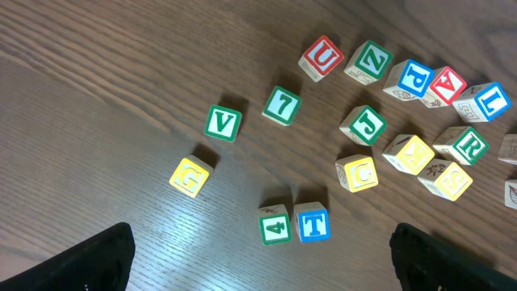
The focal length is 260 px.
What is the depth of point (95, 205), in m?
0.287
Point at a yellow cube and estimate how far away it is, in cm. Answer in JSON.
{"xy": [192, 172], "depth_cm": 25.7}
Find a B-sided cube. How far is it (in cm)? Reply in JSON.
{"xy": [444, 178], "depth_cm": 26.5}
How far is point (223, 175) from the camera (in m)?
0.289
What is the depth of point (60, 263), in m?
0.066
